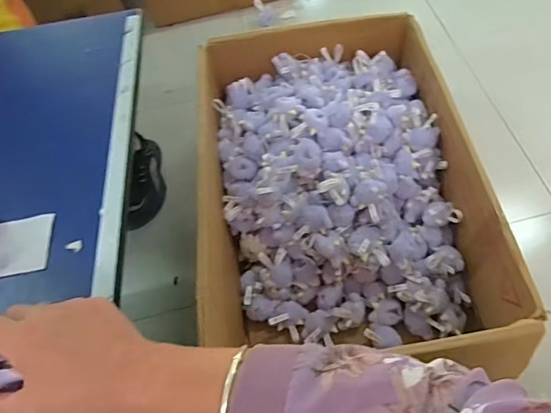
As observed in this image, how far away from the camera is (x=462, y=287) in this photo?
34.32 inches

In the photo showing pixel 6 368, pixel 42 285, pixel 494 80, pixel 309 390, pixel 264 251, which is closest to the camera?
pixel 309 390

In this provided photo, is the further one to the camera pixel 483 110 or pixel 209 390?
pixel 483 110

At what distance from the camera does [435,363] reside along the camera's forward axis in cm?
33.6

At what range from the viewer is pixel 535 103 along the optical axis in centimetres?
106.1

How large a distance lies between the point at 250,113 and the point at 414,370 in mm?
732

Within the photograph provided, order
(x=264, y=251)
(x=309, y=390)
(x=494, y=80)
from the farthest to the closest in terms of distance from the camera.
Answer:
(x=494, y=80), (x=264, y=251), (x=309, y=390)

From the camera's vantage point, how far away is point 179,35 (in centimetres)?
153.6

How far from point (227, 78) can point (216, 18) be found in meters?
0.60

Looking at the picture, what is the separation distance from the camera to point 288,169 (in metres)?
0.89

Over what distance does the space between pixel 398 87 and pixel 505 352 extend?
0.58 m

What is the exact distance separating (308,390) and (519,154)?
3.135ft

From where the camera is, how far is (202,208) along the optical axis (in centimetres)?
78.6

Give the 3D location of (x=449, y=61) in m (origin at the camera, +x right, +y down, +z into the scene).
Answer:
(0.504, -0.419, 1.251)

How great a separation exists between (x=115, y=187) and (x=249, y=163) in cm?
46.5

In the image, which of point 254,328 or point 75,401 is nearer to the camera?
point 75,401

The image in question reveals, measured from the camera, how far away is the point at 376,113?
34.78 inches

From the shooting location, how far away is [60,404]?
0.36m

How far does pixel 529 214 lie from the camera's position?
100.9 centimetres

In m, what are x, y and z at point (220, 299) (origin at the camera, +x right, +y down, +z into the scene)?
(-0.085, 0.148, 0.790)

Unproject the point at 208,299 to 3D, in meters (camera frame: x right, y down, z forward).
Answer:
(-0.095, 0.134, 0.716)

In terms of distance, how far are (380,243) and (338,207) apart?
0.10 metres

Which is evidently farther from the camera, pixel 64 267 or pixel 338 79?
pixel 338 79
